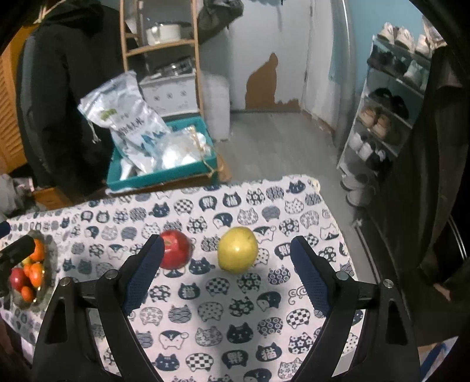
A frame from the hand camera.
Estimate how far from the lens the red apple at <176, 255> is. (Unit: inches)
~10.9 inches
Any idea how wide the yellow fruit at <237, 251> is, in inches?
~2.5 inches
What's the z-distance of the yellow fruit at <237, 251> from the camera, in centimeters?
~27.0 centimeters
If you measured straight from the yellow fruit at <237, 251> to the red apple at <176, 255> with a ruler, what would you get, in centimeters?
~9.9 centimeters
